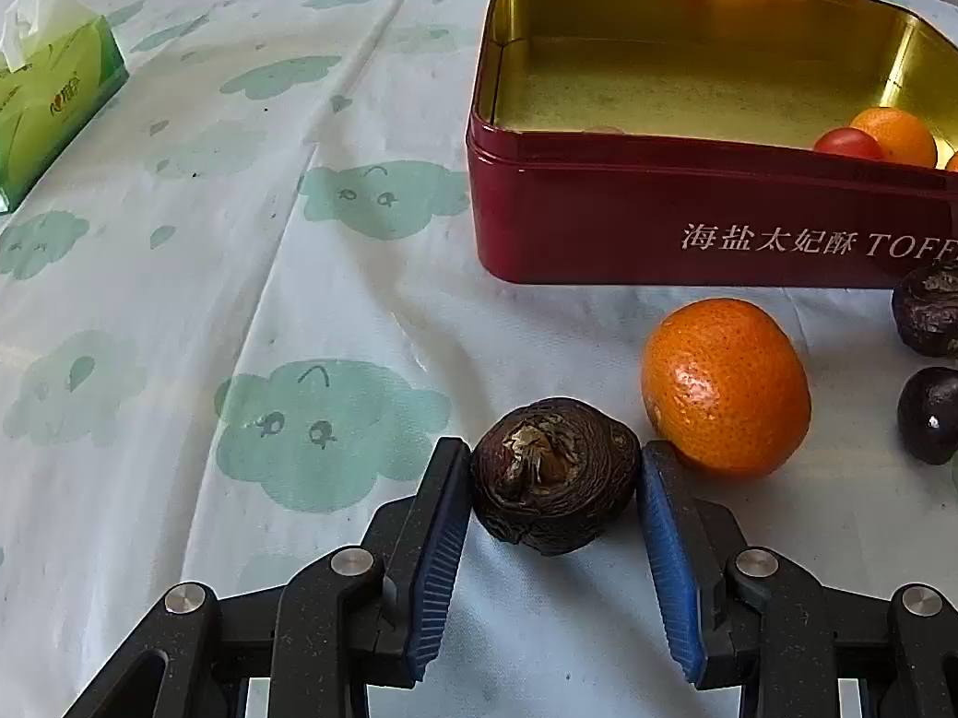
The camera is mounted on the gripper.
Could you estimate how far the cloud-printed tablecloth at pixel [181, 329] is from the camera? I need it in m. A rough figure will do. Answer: Approximately 0.15 meters.
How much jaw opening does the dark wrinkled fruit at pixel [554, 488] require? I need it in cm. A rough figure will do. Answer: The dark wrinkled fruit at pixel [554, 488]: about 3 centimeters.
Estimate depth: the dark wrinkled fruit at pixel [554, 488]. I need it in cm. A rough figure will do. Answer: 11 centimeters.
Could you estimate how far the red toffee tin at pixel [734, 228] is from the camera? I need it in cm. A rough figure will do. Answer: Estimated at 15 centimeters.
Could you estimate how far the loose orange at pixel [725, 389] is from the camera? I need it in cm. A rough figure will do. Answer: Maybe 11 centimeters.
